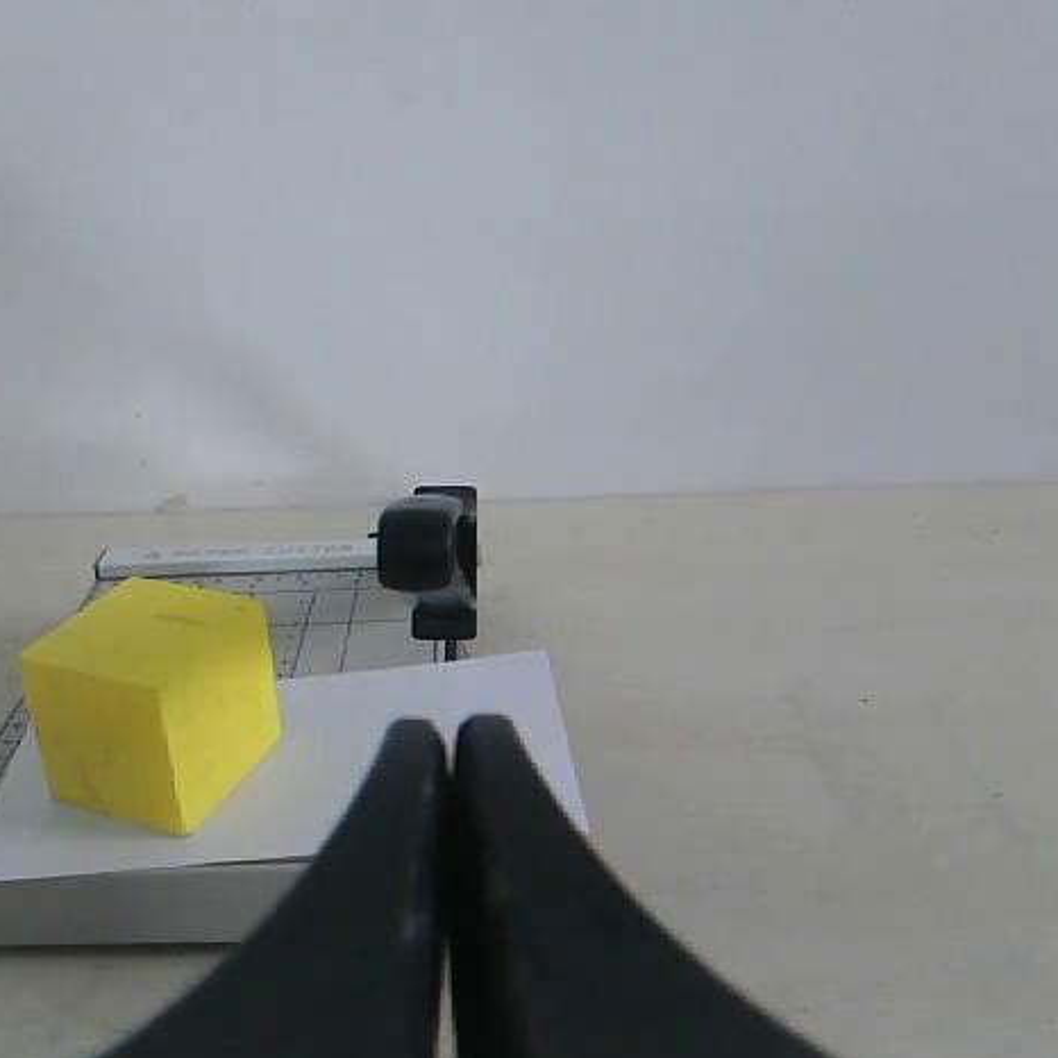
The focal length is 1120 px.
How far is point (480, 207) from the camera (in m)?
0.621
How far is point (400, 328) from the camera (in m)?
0.654
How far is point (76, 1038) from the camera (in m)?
0.359
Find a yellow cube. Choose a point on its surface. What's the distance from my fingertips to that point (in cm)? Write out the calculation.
Where the fingertips would meet: pixel (450, 795), depth: about 12.0 cm
Yellow cube: pixel (153, 686), depth: about 36.2 cm
Forward = object depth - fingertip depth = 36.2 - 12.0 = 24.2 cm
Right of the fingertips: about -9.7 cm
Down from the fingertips: about 2.9 cm
Total distance = sqrt(forward^2 + right^2 + down^2) = sqrt(24.2^2 + (-9.7)^2 + 2.9^2) = 26.2 cm
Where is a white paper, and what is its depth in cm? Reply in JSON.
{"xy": [294, 795], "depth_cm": 39.8}
